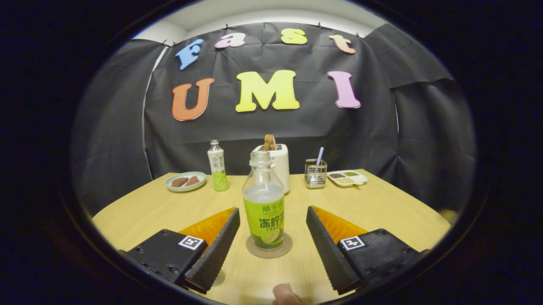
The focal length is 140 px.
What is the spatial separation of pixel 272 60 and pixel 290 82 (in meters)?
0.220

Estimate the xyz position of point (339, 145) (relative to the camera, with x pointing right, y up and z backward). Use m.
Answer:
(0.358, 0.063, -0.709)

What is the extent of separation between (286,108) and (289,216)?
1.937 ft

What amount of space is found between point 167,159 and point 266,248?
2.902ft

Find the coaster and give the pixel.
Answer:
[269, 253]

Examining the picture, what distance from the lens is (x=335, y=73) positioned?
63.2cm

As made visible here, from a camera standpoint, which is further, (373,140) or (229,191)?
(373,140)

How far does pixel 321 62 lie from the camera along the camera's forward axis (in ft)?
2.061

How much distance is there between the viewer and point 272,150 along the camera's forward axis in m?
0.498

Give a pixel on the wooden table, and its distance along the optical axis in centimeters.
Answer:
(382,207), 28.4 centimeters

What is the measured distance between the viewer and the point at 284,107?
68.5 centimetres

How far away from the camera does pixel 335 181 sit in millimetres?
499

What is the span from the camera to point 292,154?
71.6cm

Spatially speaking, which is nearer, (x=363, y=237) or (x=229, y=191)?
(x=363, y=237)

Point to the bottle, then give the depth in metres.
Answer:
(264, 203), 0.179 metres

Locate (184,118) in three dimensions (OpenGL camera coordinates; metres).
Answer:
(-0.558, 0.260, -0.672)

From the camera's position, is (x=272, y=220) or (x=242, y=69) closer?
(x=272, y=220)

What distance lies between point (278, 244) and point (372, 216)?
0.264 metres

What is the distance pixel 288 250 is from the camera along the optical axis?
20.9 centimetres

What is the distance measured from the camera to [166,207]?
0.305 metres
